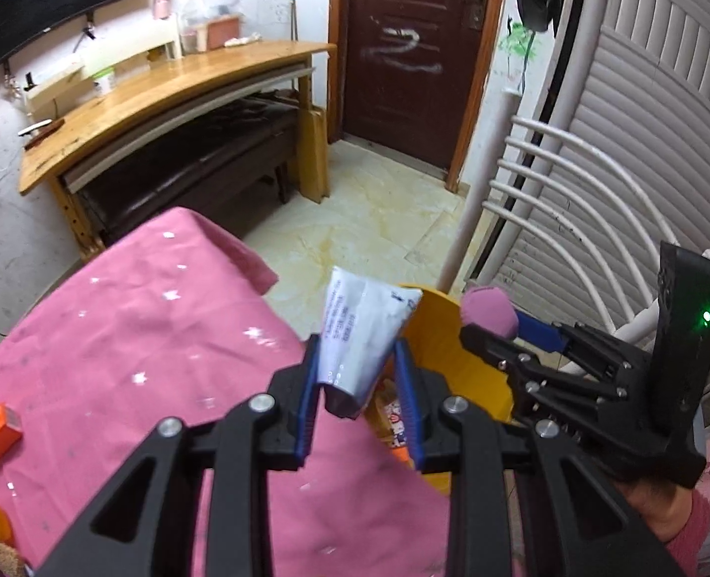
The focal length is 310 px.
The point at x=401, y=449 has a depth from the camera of 0.429 m.
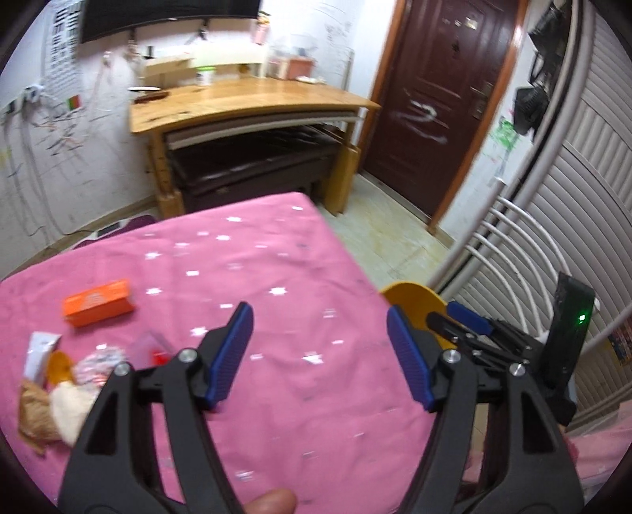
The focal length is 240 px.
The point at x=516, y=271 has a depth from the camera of 0.396 m.
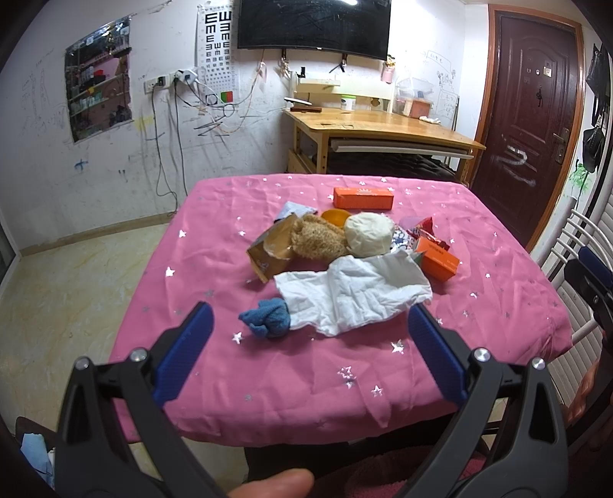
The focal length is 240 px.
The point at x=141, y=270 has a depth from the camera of 1.186 m.
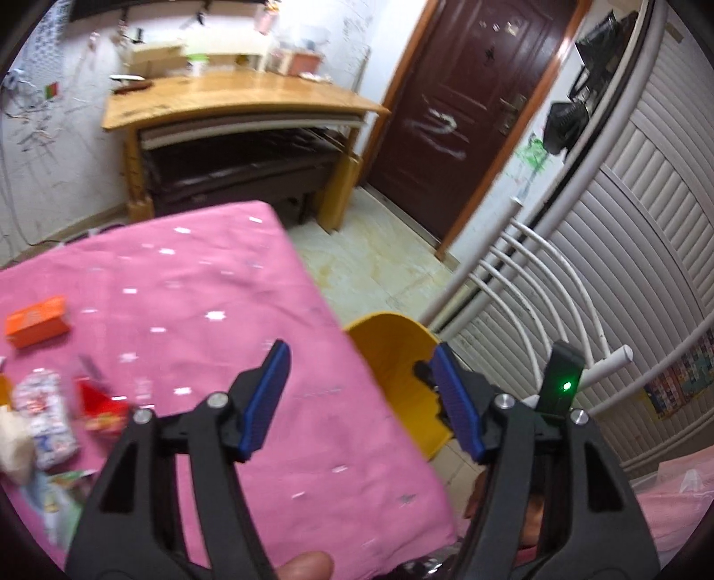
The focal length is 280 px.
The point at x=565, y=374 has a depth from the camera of 0.140 m.
